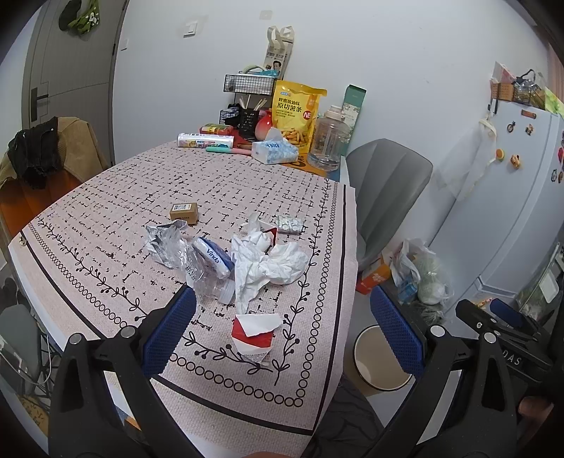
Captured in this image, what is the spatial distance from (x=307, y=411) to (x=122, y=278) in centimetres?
28.9

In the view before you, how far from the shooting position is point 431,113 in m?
0.813

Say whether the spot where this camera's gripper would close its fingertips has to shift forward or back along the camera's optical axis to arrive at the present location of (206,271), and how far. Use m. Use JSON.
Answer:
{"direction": "forward", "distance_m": 0.098}

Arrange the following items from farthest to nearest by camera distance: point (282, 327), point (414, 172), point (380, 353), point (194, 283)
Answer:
point (414, 172)
point (380, 353)
point (282, 327)
point (194, 283)

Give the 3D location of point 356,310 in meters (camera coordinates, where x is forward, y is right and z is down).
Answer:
(1.167, 0.445, 0.503)

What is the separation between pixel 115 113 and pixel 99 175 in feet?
4.832

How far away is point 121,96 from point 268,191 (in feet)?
5.662

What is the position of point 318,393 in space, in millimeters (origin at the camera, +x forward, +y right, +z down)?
(182, 41, 184)

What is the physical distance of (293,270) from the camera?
0.298m

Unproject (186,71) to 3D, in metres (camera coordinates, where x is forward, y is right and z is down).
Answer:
(1.005, -0.595, -0.966)

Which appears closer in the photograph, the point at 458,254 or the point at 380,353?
the point at 380,353

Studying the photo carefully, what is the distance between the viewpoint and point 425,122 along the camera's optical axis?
0.849 metres

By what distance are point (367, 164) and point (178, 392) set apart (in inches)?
43.13

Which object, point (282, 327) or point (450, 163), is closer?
point (282, 327)

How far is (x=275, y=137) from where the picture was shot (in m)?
0.661

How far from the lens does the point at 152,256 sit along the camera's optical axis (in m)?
0.288

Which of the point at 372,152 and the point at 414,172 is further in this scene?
the point at 372,152

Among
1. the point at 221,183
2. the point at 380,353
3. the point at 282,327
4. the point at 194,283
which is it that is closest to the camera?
the point at 194,283

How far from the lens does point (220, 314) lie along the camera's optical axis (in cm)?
24.3

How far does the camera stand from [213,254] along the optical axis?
0.751 feet

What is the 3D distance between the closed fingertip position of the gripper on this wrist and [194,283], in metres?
0.128

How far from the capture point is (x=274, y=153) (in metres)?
0.654

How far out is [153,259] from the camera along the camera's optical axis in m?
0.284

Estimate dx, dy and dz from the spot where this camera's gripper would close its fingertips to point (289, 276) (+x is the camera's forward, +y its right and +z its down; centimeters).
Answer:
(16.7, 1.2, 3.6)

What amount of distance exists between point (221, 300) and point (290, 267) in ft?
0.340

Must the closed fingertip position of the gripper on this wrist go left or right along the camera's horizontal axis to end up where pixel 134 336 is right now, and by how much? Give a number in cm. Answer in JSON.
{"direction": "left", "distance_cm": 5.6}

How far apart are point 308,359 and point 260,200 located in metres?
0.348
